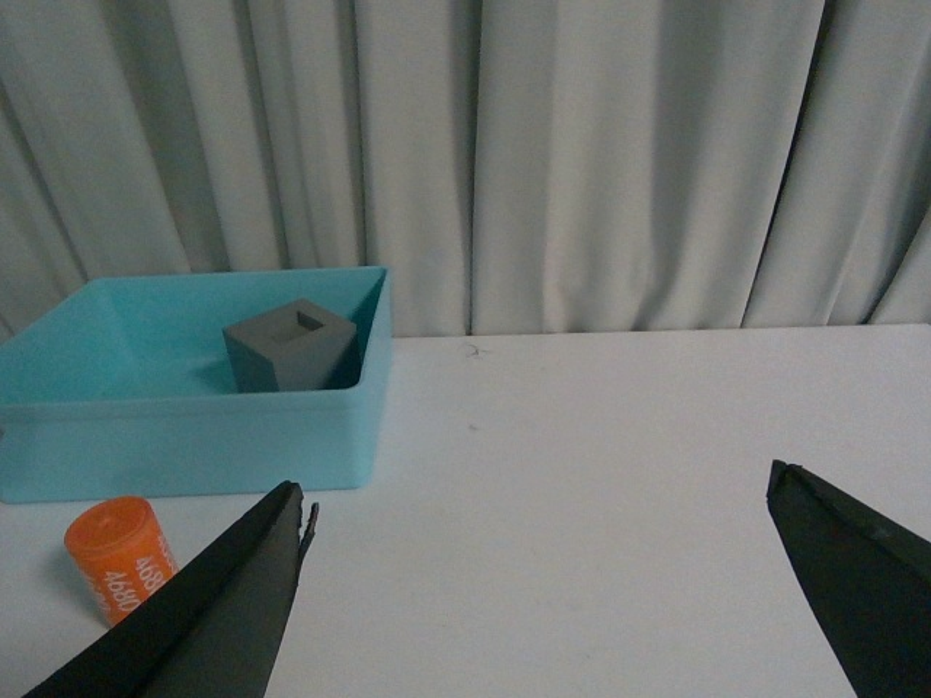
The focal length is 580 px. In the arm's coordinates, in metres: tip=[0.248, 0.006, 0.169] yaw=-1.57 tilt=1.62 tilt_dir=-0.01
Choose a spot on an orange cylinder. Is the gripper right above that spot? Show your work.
Orange cylinder: pixel (118, 546)
Going straight down, the gripper lands: below the picture
Gap right in the picture ≈ -0.211 m
Gap up in the picture ≈ 0.161 m
Picture right, in the arm's axes = (cos(yaw), sin(yaw)) = (cos(-1.57), sin(-1.57)) = (0.001, -1.000)
Picture up, in the arm's axes = (-sin(yaw), cos(yaw)) = (1.000, 0.001)
Move = gap right * picture right + gap up * picture up = -0.211 * (0.001, -1.000) + 0.161 * (1.000, 0.001) = (0.161, 0.211) m
New position = tip + move = (0.248, 0.006) + (0.161, 0.211) = (0.409, 0.217) m
Distance to move = sqrt(0.161^2 + 0.211^2) = 0.265 m
Lined up (within 0.02 m)? 0.265 >= 0.02, so no
